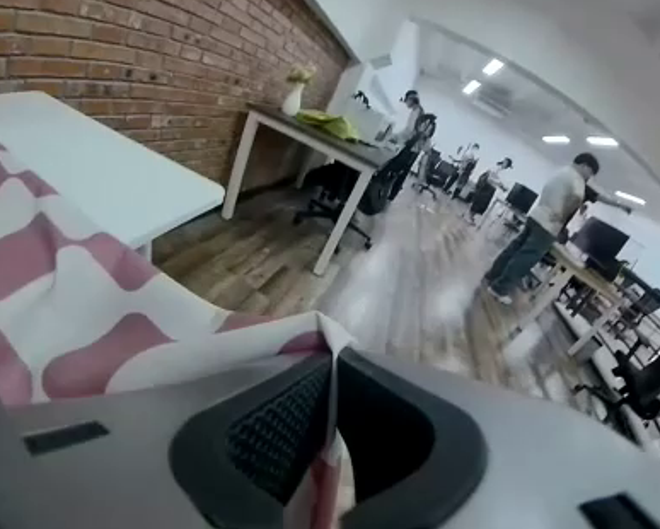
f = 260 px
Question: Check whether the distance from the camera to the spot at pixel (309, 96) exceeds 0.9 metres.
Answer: Yes.

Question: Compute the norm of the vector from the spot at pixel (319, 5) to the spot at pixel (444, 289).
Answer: 2.18 metres.

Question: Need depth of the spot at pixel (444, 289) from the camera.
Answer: 2.04 metres.

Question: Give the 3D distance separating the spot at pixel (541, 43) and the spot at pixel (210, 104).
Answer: 2.96 metres.

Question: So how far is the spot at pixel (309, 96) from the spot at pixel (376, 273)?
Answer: 1.52 metres.

